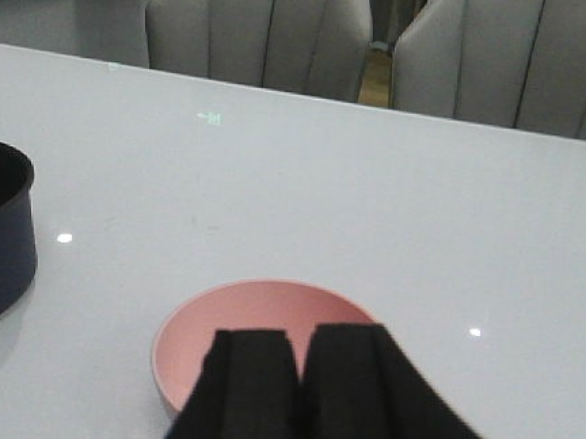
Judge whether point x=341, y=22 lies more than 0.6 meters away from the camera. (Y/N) Y
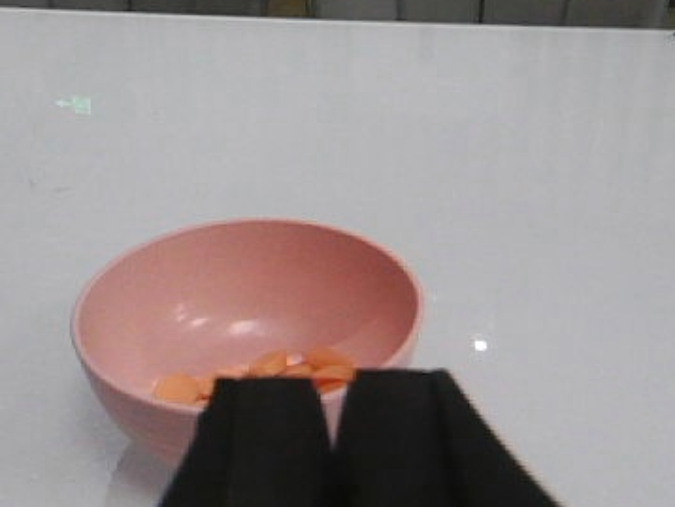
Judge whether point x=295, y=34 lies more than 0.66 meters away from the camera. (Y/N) Y
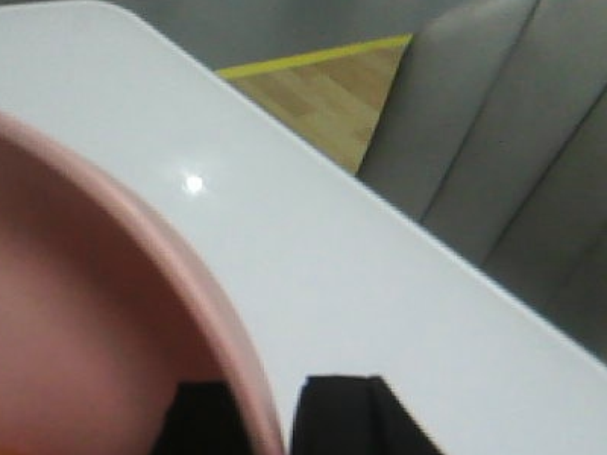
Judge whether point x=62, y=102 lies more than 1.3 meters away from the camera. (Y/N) N
